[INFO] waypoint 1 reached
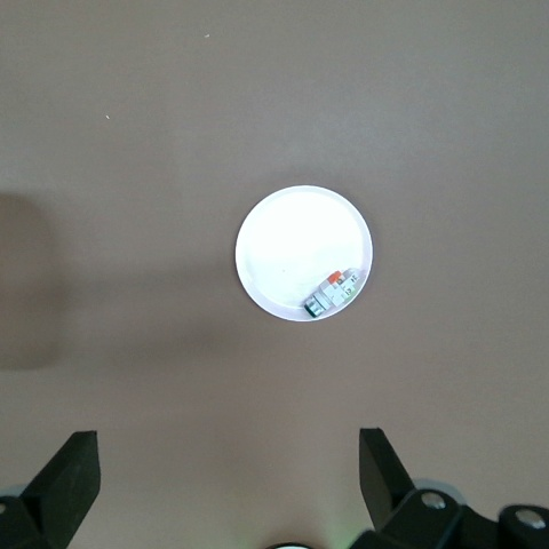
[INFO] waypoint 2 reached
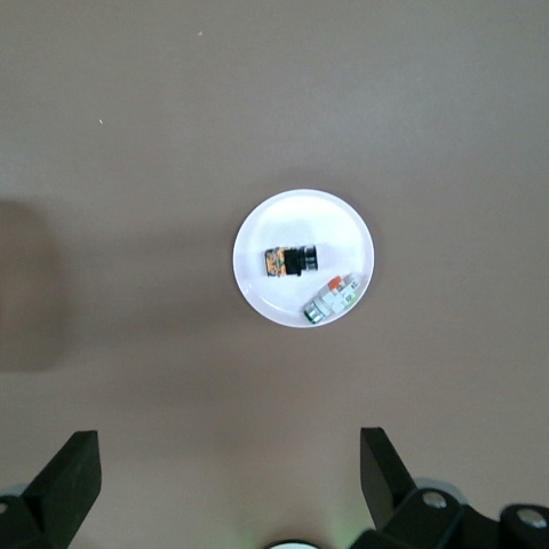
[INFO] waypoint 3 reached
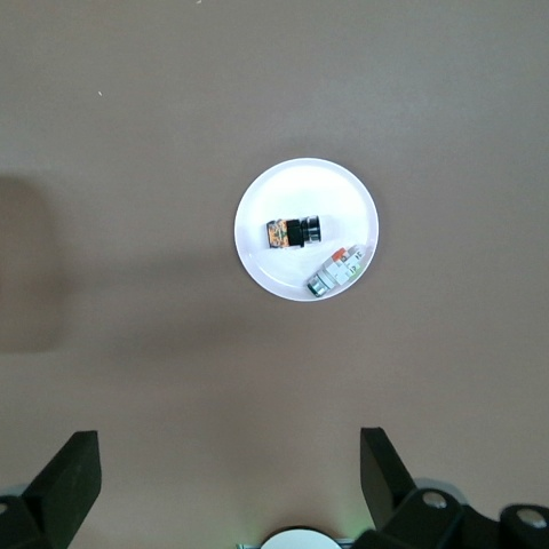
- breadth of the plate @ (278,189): 7.3 inches
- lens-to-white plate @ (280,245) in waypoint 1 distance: 23.9 inches
